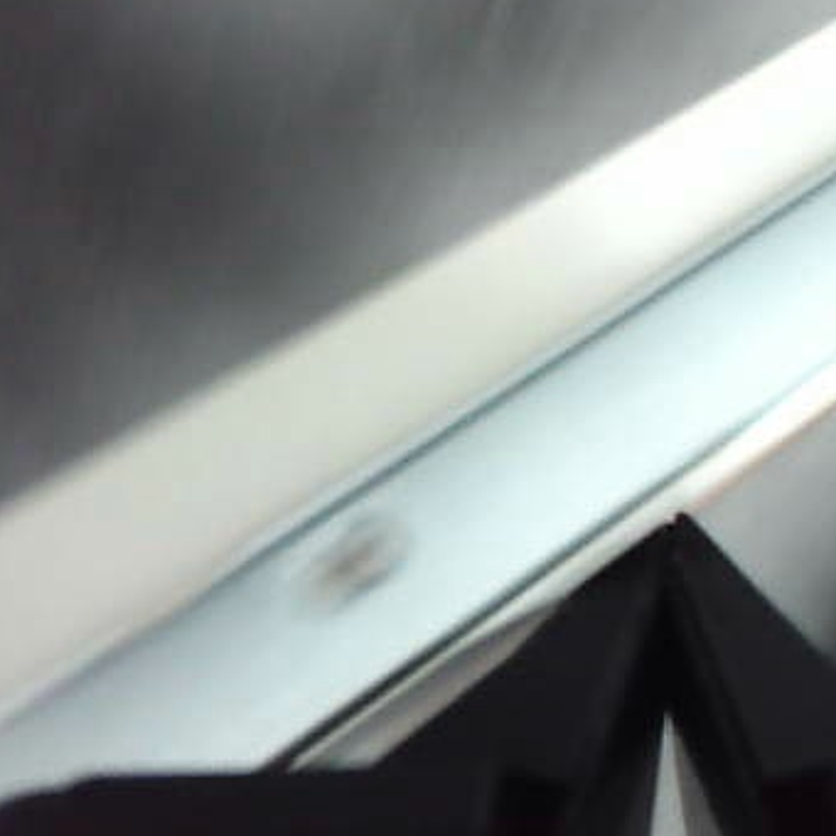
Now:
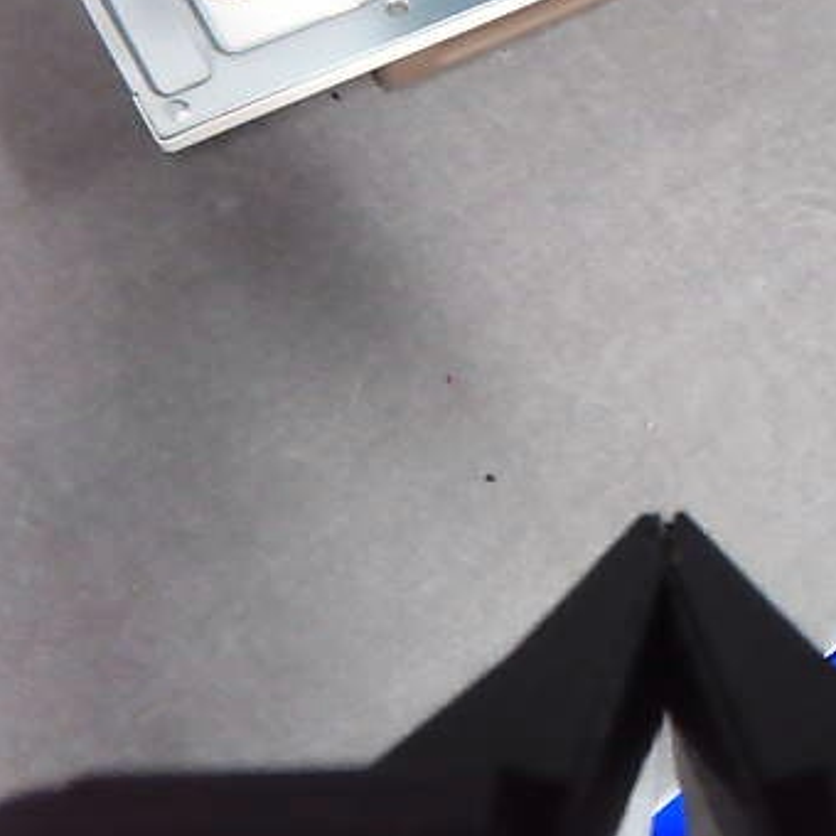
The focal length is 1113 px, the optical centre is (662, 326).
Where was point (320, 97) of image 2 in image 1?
hidden
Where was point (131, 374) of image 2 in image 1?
out of view
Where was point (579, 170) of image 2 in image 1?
hidden
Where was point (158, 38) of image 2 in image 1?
out of view
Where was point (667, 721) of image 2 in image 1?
on the gripper
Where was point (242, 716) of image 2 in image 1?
out of view
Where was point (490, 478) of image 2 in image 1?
out of view
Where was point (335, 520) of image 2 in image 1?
out of view
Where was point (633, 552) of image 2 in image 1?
on the gripper
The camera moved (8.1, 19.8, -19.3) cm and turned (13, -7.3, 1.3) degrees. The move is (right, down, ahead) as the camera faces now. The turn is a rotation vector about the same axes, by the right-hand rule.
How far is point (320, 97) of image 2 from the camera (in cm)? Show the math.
Same point in image 1: hidden, so can't triangulate
Depth by eye ~ 40.0 cm
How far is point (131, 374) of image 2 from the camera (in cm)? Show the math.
Same point in image 1: out of view, so can't triangulate
Depth by eye ~ 36.0 cm
